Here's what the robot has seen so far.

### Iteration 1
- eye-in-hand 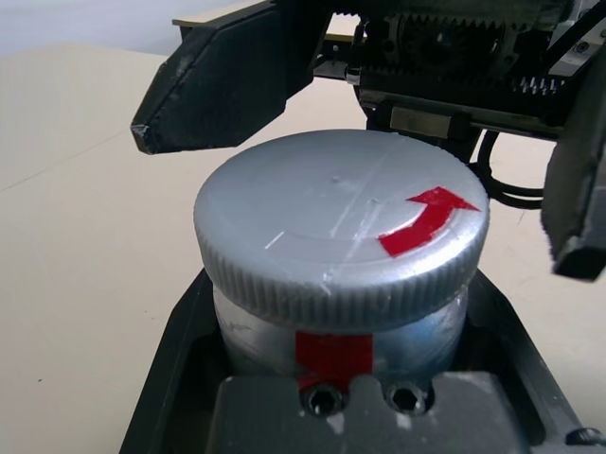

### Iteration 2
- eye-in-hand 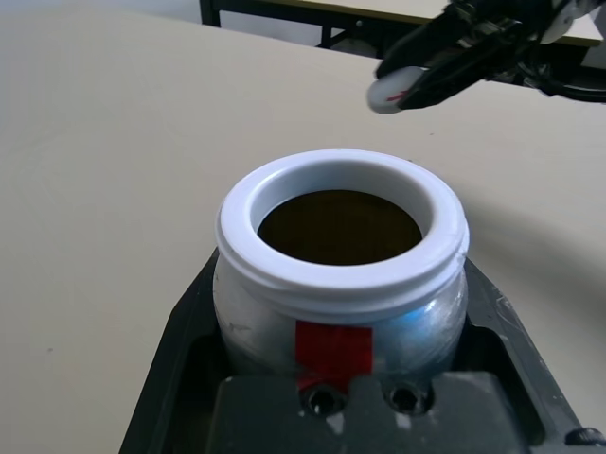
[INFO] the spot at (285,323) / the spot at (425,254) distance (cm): 3
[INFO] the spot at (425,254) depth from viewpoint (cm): 7
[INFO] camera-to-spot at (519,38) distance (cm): 25
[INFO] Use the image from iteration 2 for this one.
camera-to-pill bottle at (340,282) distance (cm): 6
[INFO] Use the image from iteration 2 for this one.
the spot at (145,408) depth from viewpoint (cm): 7
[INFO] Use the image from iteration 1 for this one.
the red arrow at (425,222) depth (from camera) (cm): 7
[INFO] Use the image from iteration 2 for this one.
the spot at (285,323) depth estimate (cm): 7
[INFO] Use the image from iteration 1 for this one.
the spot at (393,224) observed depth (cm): 7
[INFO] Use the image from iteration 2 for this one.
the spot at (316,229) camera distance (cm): 10
